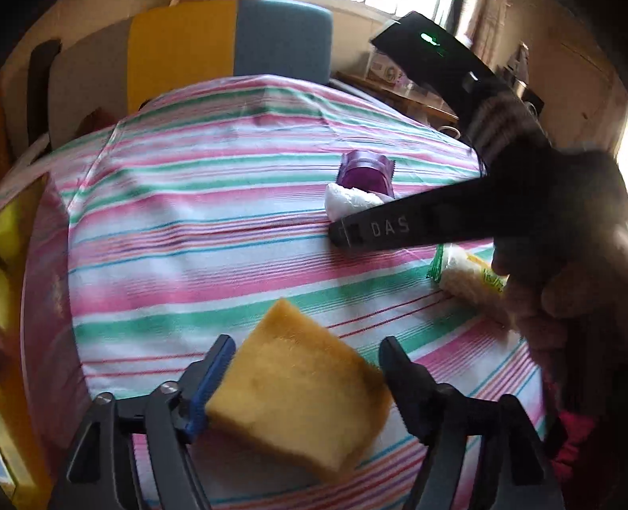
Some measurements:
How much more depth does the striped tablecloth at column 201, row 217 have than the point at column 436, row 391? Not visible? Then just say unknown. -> 11 centimetres
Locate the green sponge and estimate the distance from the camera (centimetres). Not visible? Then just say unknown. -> unknown
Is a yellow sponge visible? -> yep
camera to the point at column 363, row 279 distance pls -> 16 centimetres
